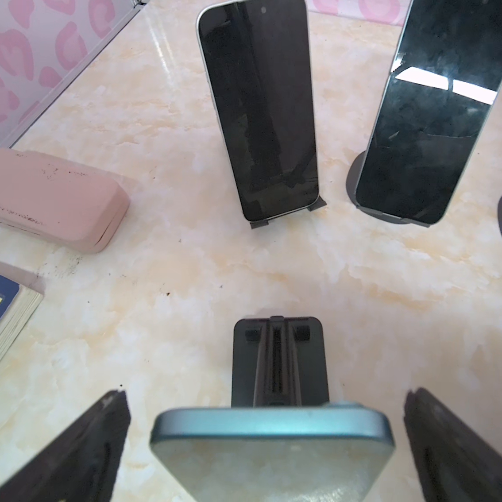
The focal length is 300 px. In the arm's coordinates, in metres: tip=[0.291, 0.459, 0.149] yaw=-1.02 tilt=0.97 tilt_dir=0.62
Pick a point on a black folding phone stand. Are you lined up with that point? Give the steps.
Black folding phone stand: at (279, 375)
Where the gripper would land if lowered straight down: (260, 407)
Gap right in the image ≈ 0.004 m
Gap up in the image ≈ 0.015 m
Image right, in the arm's axes = (cos(yaw), sin(yaw)) = (cos(-1.02), sin(-1.02)) = (0.523, -0.852)
Image up, in the arm's axes = (-sin(yaw), cos(yaw)) = (0.852, 0.523)
Move = gap right × image right + gap up × image up = 0.004 × (0.523, -0.852) + 0.015 × (0.852, 0.523) = (0.015, 0.004) m
Target = tip + move = (0.291, 0.459) + (0.015, 0.004) = (0.306, 0.463) m
Length of the move = √(0.015² + 0.004²) = 0.016 m
Lined up (within 0.02 m)? 0.016 < 0.02, so yes
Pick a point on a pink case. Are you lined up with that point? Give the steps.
Pink case: at (28, 191)
Where the gripper would land if lowered straight down: (260, 407)
Gap right in the image ≈ -0.229 m
Gap up in the image ≈ 0.171 m
Image right, in the arm's axes = (cos(yaw), sin(yaw)) = (cos(-1.02), sin(-1.02)) = (0.523, -0.852)
Image up, in the arm's axes = (-sin(yaw), cos(yaw)) = (0.852, 0.523)
Move = gap right × image right + gap up × image up = -0.229 × (0.523, -0.852) + 0.171 × (0.852, 0.523) = (0.026, 0.285) m
Target = tip + move = (0.291, 0.459) + (0.026, 0.285) = (0.317, 0.744) m
Length of the move = √(0.026² + 0.285²) = 0.286 m
Lined up (within 0.02 m)? 0.286 ≥ 0.02, so no
